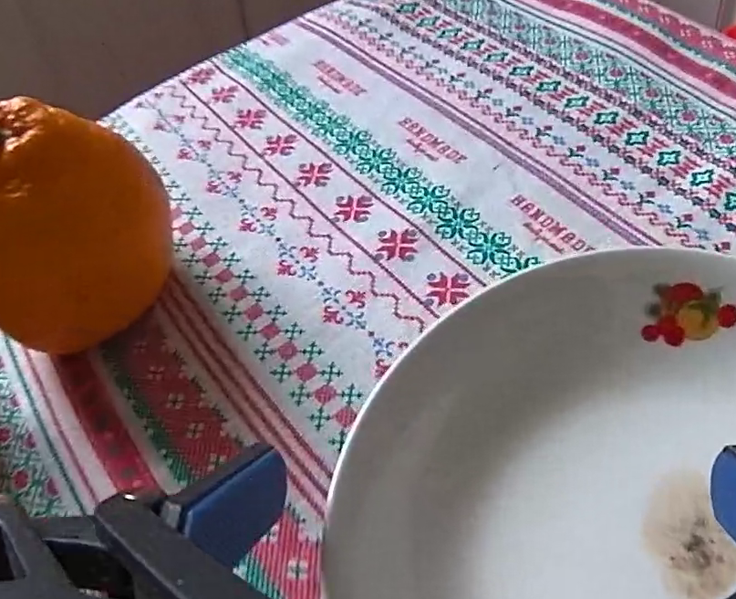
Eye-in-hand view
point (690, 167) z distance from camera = 26.3 cm
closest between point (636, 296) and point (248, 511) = point (248, 511)
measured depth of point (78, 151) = 19.9 cm
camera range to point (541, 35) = 33.7 cm
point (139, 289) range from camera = 23.1 cm
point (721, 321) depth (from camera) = 19.2 cm
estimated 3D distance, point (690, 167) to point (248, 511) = 23.2 cm
